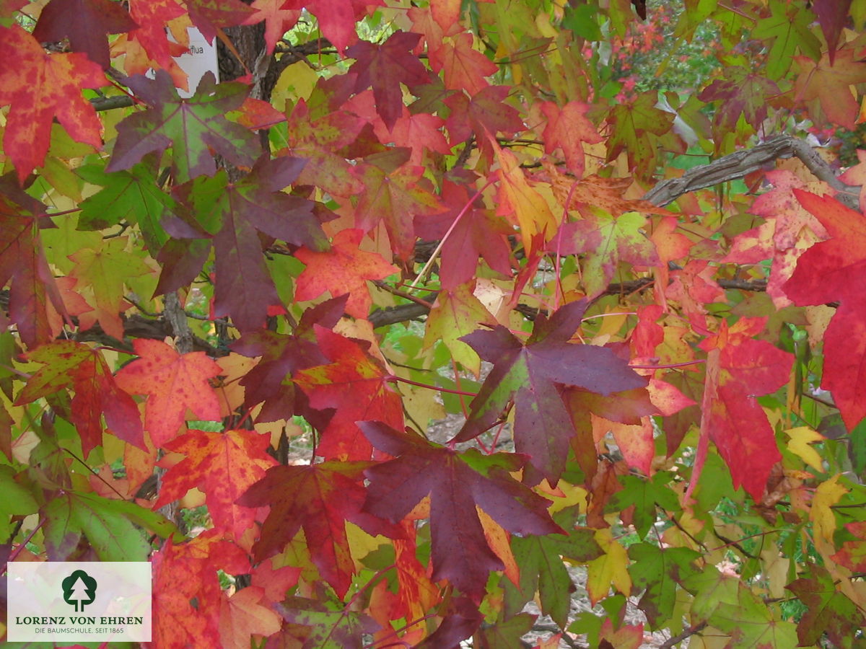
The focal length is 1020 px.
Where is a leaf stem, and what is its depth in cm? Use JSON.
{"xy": [447, 236], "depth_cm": 78.9}
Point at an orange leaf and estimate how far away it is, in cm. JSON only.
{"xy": [169, 386], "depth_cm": 75.4}
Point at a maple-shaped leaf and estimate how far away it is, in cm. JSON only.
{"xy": [449, 510], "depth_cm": 62.3}
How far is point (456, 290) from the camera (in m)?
0.806
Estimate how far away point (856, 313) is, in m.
0.594
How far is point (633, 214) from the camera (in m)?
0.759
